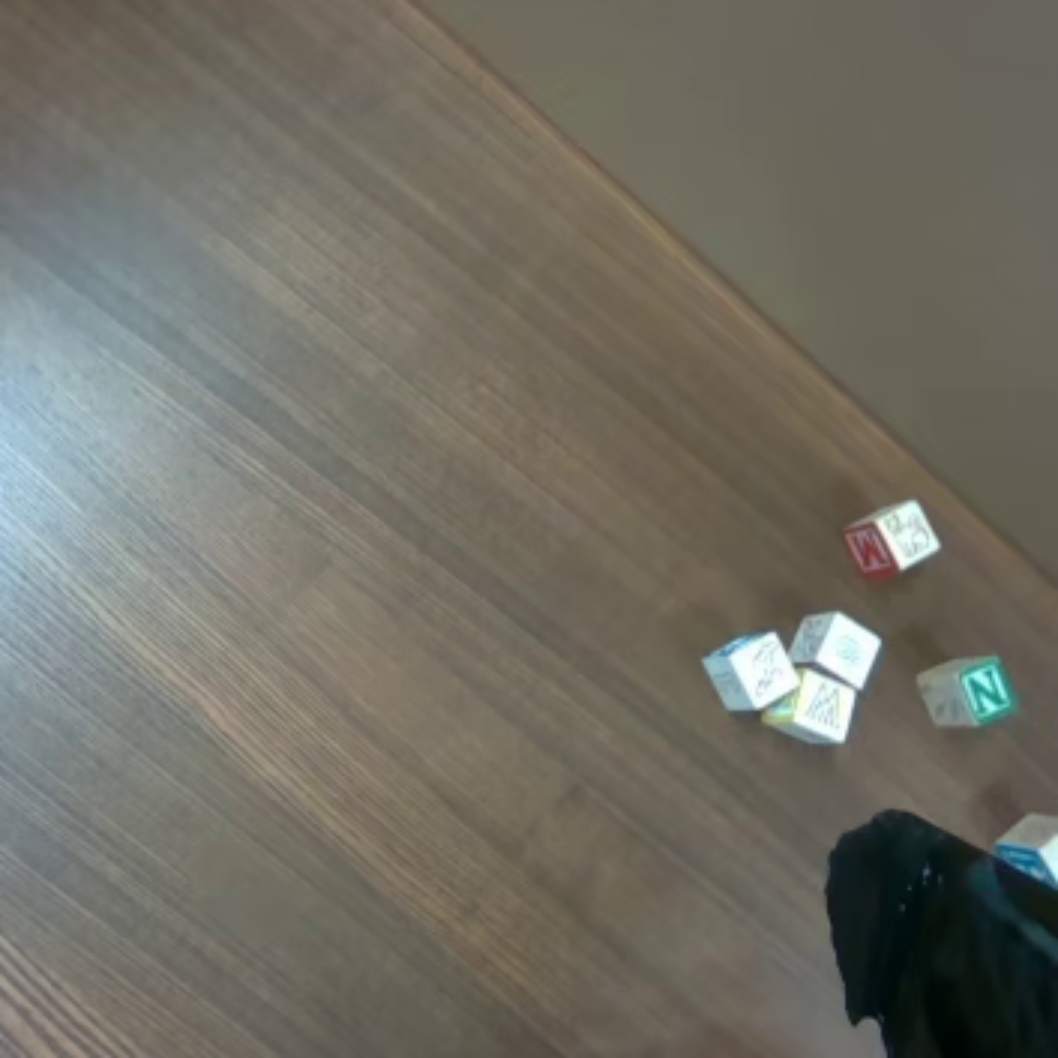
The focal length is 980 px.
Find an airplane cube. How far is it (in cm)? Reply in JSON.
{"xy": [1041, 846], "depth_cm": 50.5}
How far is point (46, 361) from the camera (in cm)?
48.0
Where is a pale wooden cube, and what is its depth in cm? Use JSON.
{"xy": [837, 642], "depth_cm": 50.2}
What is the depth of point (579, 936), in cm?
47.0
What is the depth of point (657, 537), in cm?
52.7
